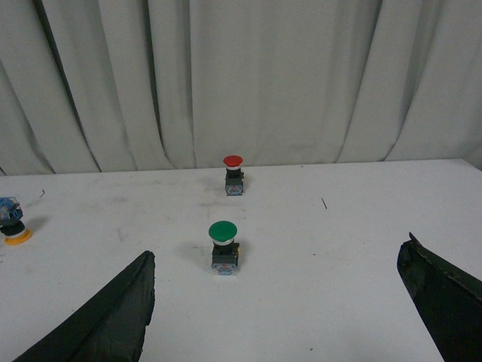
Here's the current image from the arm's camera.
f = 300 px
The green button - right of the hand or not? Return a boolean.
False
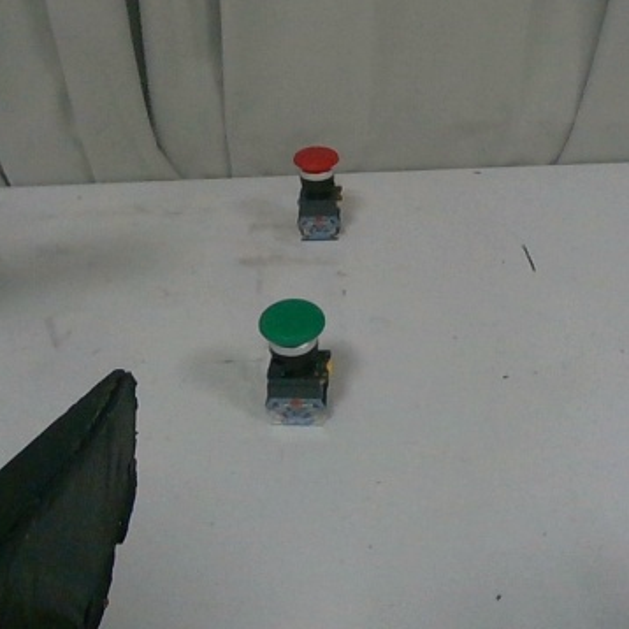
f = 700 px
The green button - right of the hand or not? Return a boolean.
False
